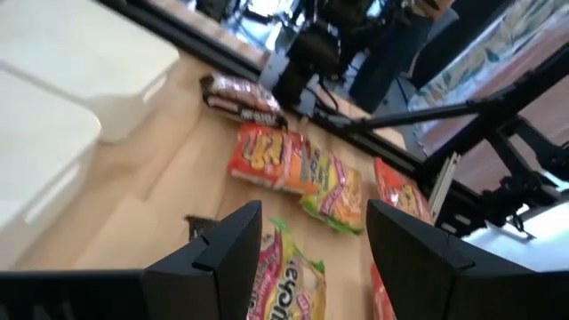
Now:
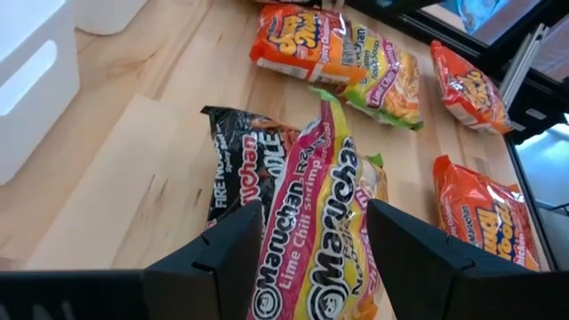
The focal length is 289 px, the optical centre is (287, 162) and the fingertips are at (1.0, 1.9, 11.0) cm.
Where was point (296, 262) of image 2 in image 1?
out of view
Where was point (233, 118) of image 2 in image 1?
[207, 227]
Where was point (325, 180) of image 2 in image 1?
[273, 290]
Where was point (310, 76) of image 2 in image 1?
[274, 186]
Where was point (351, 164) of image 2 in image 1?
[292, 278]
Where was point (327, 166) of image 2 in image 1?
[275, 279]
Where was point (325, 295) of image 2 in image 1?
out of view
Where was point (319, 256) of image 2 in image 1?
out of view
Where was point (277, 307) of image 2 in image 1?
out of view
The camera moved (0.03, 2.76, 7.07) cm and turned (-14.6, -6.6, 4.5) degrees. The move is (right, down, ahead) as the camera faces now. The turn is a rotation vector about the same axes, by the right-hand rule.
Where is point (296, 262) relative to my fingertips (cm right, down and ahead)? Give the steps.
Same point in image 1: out of view, so can't triangulate
Depth by eye ~ 13.1 cm
Right of the camera = (x - centre x) * depth / focal length = (296 - 287) * 13.1 / 289 = 0.4 cm
Down from the camera = (y - centre y) * depth / focal length = (262 - 162) * 13.1 / 289 = 4.5 cm
From the fingertips = (right, down, depth) - fingertips = (0.4, 4.5, 13.1) - (1.0, 1.9, 11.0) = (-0.6, 2.6, 2.1) cm
Between the fingers? no
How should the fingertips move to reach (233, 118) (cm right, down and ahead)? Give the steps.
Same point in image 1: (207, 227)
Lens distortion: small
With the camera's turn undone = (207, 227) rotated by (14.6, 6.6, -4.5) degrees = (246, 156)
Shift in y = 156 - 118 = 38 px
Pixels from centre = 156 - 162 = -6 px
Depth = (focal length * move down - pixels from centre * move ahead) / shift = (289 * 2.76 - (-6) * 7.07) / 38 = (797.64 - (-42.42)) / 38 = 840.06 / 38 = 22.1 cm
Right of the camera = (x - centre x) * depth / focal length = (233 - 287) * 22.1 / 289 = -4.1 cm
Down from the camera = (y - centre y) * depth / focal length = (118 - 162) * 22.1 / 289 = -3.4 cm
From the fingertips = (right, down, depth) - fingertips = (-4.1, -3.4, 22.1) - (1.0, 1.9, 11.0) = (-5.1, -5.3, 11.1) cm
Between the fingers? no
